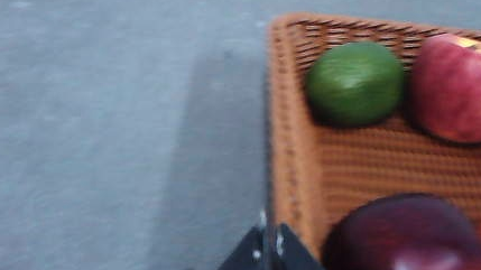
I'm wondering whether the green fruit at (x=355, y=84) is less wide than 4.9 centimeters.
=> No
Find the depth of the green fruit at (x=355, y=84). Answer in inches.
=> 13.1 inches
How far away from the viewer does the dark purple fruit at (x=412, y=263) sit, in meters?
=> 0.192 meters
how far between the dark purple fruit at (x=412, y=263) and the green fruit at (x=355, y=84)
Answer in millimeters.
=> 161 millimeters
